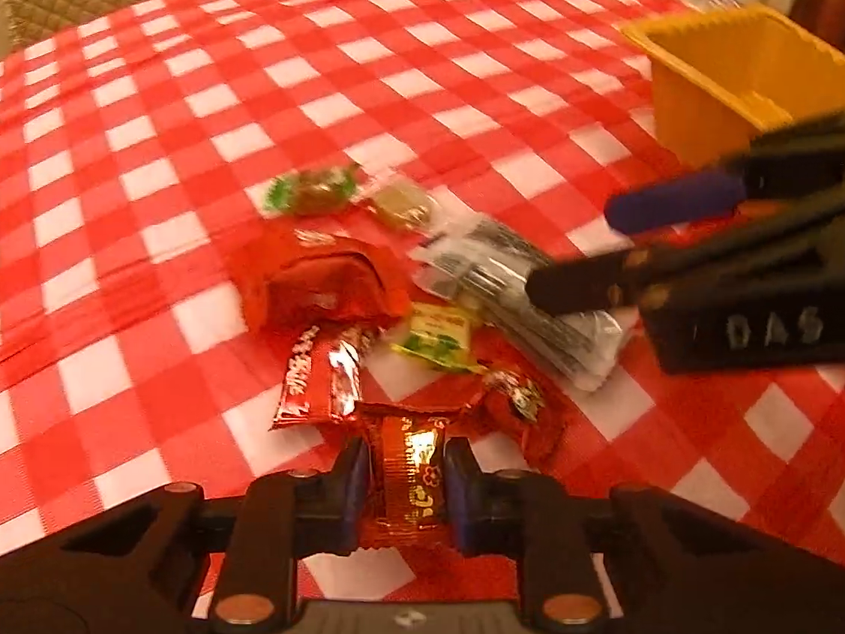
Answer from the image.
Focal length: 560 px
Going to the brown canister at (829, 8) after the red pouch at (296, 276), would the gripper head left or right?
right
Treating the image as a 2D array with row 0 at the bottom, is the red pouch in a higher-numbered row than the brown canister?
no
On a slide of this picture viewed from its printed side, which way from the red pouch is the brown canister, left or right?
right
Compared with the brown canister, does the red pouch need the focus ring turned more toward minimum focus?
yes
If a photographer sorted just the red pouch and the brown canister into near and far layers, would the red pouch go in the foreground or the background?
the foreground
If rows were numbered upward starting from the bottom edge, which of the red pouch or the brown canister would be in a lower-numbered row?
the red pouch
